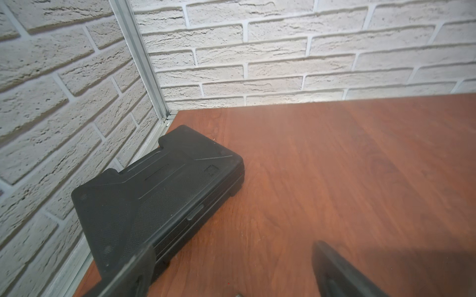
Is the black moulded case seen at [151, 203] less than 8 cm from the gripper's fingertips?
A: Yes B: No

B

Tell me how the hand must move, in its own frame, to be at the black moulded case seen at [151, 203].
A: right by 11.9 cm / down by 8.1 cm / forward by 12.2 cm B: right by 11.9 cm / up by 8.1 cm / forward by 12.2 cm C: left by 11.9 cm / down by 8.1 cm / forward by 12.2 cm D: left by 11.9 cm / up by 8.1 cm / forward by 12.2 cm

C

